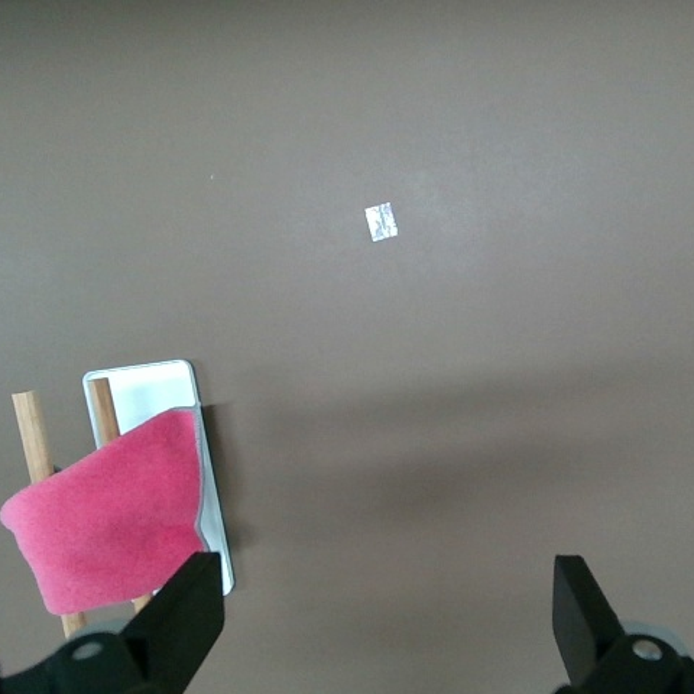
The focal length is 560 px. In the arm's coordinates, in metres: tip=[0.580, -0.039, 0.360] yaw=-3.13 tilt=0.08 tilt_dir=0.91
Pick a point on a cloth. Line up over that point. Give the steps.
Cloth: pixel (104, 528)
Going straight down, the gripper lands at: (435, 359)
Gap right in the image ≈ -0.255 m
Gap up in the image ≈ -0.108 m
Image right, in the arm's axes = (cos(yaw), sin(yaw)) = (cos(-3.13), sin(-3.13)) = (-1.000, -0.012)
Image up, in the arm's axes = (-sin(yaw), cos(yaw)) = (0.012, -1.000)
Move = gap right * image right + gap up * image up = -0.255 * (-1.000, -0.012) + (-0.108) * (0.012, -1.000) = (0.254, 0.111) m
Target = tip + move = (0.580, -0.039) + (0.254, 0.111) = (0.834, 0.072) m
Distance to move = sqrt(0.254^2 + 0.111^2) = 0.277 m
Lined up already (within 0.02 m)? 0.277 >= 0.02, so no
